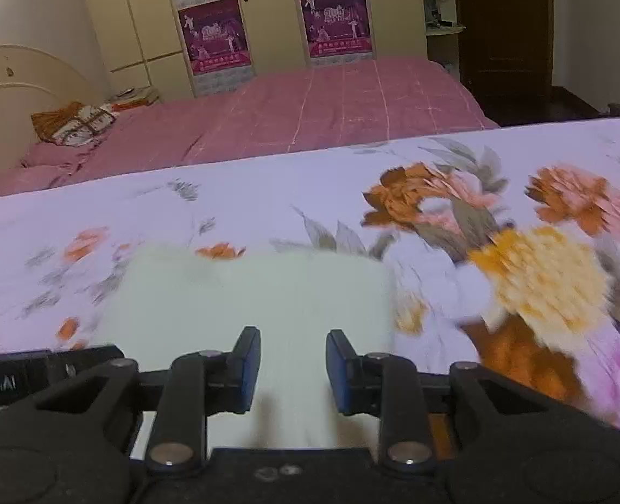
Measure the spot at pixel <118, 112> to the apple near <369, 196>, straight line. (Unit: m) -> No apple in view
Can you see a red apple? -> No
